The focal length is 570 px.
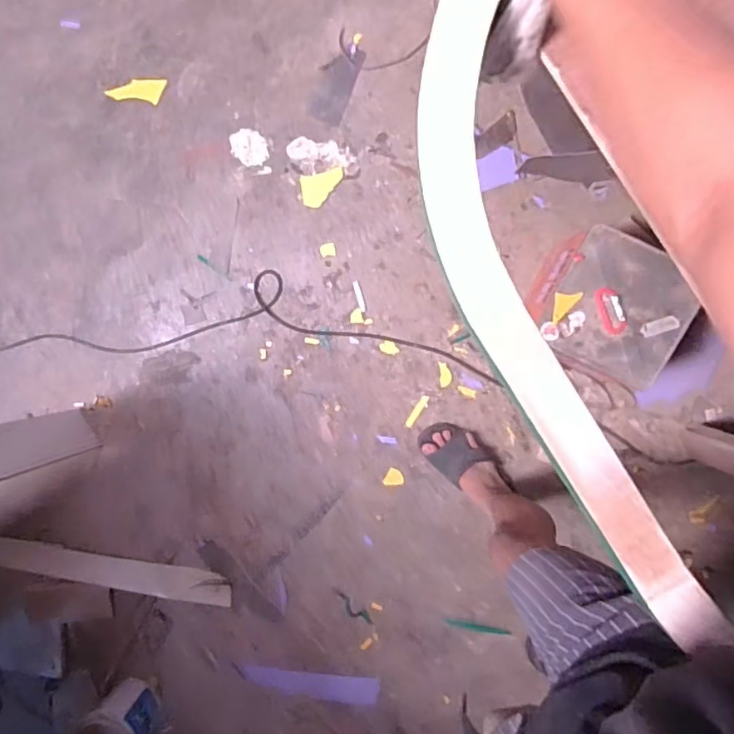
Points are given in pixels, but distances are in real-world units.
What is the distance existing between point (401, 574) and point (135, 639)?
2.369ft

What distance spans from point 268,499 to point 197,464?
20.2 centimetres

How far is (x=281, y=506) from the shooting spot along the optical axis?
1394 mm

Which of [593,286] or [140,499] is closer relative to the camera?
[593,286]

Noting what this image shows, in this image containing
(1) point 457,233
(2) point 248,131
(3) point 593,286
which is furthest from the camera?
(2) point 248,131

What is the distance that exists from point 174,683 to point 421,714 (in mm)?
656

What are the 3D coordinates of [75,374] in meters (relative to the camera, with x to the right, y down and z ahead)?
(-0.769, 0.020, 1.444)

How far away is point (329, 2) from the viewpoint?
1316 mm

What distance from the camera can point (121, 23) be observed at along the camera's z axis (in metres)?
1.344

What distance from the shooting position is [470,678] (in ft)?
4.449

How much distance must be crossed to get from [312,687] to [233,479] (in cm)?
59.4

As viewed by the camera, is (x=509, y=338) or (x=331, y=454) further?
(x=331, y=454)

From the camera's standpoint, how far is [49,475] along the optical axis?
1409 mm

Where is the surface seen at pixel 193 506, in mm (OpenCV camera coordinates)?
(-445, 358, 1412)

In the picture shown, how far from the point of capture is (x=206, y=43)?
1.344m

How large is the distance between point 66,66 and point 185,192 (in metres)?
0.425

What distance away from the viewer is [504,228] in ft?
4.327

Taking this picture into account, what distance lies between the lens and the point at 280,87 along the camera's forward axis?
1.335 metres

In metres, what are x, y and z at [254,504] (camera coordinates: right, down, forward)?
(-0.283, 0.345, 1.398)

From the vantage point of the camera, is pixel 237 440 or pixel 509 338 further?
pixel 237 440

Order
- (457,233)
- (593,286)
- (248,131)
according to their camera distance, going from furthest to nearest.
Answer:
(248,131) > (593,286) > (457,233)

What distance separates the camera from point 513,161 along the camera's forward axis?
1.317 m

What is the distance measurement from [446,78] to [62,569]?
1.523m
